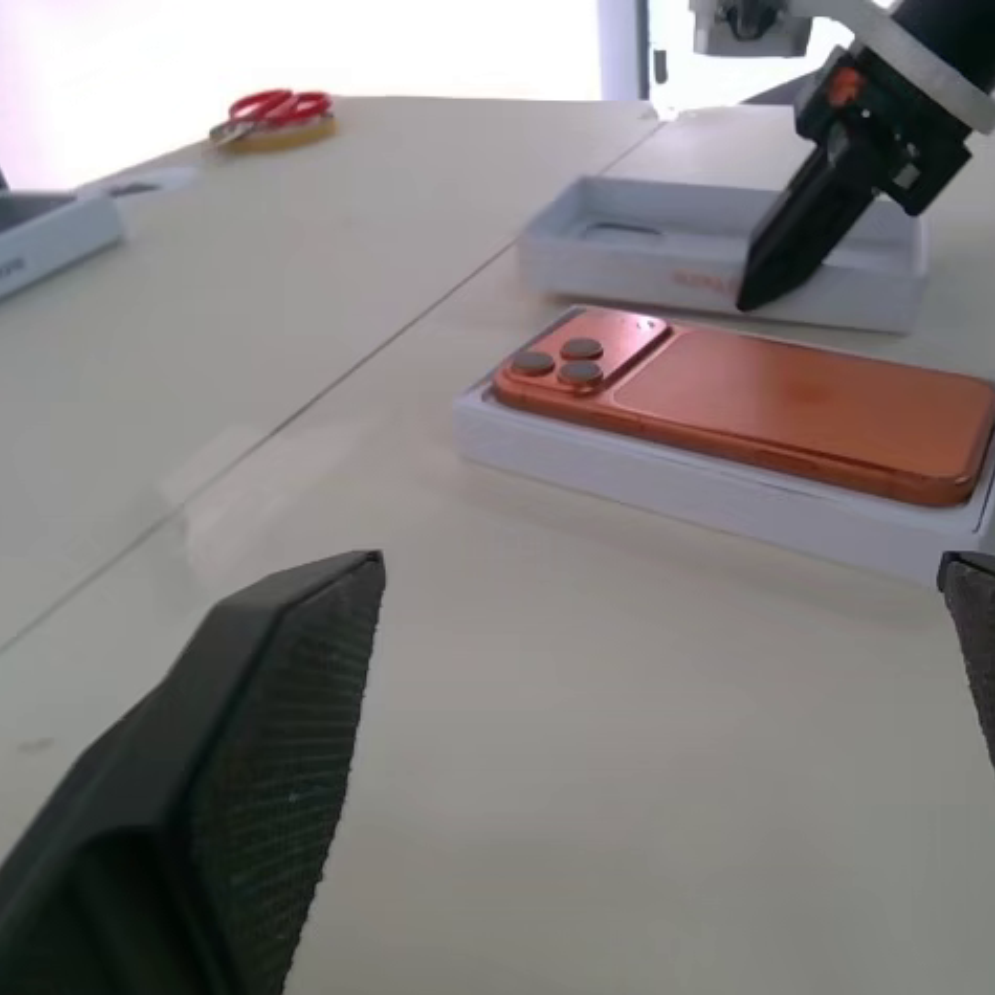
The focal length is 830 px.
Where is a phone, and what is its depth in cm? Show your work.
Pixel: (876, 428)
Opposite edges: (513, 354), (985, 449)
Size in the image = √((985 - 513)² + (449 - 354)²) = 481 px
True size ≈ 15.5 cm
Depth = focal length · true size / size in the image = 830 · 15.5 / 481 = 26.7 cm
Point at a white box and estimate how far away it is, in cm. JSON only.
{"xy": [667, 256], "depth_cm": 36.9}
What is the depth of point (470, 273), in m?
0.44
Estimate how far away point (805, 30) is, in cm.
27.7
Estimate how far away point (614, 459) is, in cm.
26.3
